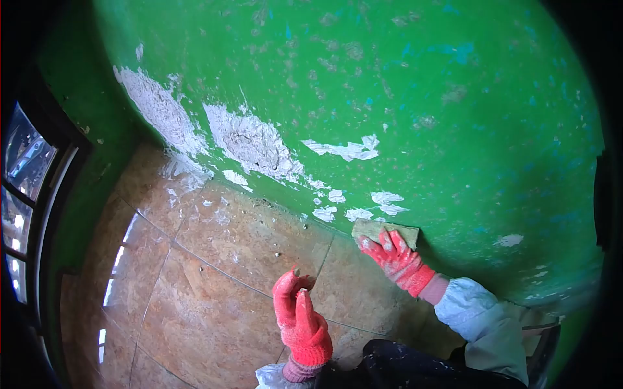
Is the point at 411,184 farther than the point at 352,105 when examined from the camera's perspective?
Yes

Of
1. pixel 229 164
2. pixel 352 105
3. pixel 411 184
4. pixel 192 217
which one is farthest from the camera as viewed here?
pixel 192 217

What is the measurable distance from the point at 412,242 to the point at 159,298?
0.65 metres

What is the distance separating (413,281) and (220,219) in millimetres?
489

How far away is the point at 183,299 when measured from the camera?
41.0 cm

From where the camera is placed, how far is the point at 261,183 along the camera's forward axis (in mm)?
475

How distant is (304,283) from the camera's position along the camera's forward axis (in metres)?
0.26

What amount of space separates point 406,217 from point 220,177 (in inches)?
19.65

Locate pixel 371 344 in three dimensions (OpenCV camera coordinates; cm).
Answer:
(13.2, 29.4, 31.3)

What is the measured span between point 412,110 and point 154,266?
26.19 inches

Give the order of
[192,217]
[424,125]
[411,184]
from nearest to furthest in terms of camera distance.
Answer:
[424,125] < [411,184] < [192,217]

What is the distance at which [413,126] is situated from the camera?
0.584 ft

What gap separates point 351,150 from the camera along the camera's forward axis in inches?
9.96

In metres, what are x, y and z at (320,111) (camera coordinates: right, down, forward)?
(0.016, -0.105, 0.217)

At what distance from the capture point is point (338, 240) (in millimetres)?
532

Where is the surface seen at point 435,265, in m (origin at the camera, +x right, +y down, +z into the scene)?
(0.402, 0.203, 0.501)

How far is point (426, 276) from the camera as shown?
1.019 ft

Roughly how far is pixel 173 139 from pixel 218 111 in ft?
0.94

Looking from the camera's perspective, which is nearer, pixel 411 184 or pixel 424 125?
pixel 424 125

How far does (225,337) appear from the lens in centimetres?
39.6

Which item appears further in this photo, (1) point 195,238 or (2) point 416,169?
(1) point 195,238

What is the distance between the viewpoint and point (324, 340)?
0.687ft

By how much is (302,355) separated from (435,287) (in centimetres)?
26.7
